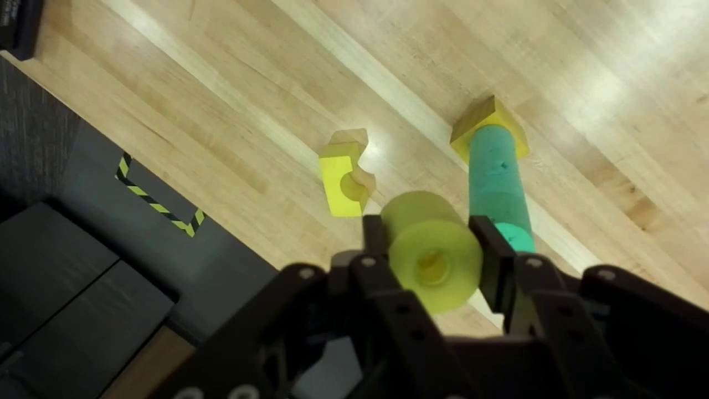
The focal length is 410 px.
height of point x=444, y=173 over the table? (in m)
0.000 m
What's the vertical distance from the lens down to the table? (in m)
0.409 m
